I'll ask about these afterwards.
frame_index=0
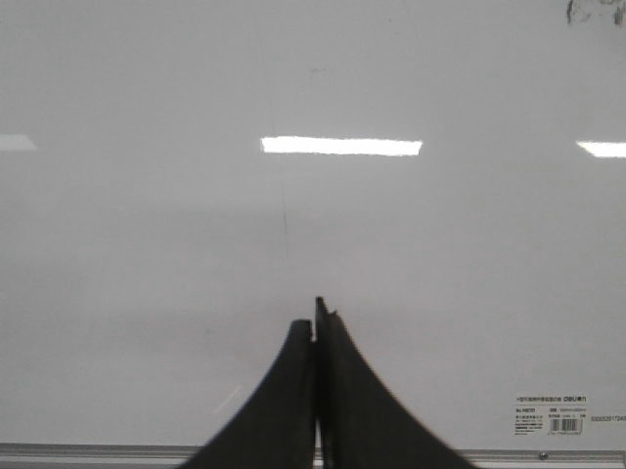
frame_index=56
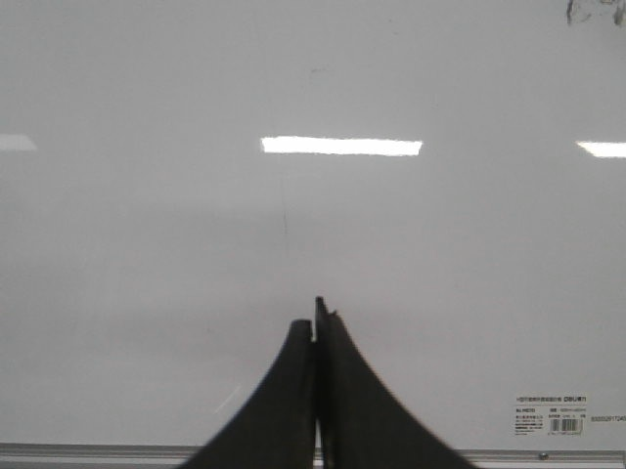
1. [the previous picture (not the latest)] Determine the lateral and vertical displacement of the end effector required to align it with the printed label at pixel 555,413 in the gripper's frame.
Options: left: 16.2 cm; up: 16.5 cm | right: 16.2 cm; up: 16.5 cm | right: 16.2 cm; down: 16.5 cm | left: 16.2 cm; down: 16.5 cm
right: 16.2 cm; down: 16.5 cm
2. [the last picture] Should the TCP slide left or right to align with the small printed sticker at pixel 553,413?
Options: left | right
right
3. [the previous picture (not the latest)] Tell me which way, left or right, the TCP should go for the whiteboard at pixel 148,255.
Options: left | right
left
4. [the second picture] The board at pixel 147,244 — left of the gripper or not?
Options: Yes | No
Yes
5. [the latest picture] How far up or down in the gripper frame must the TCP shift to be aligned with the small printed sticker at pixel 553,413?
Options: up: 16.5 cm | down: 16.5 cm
down: 16.5 cm
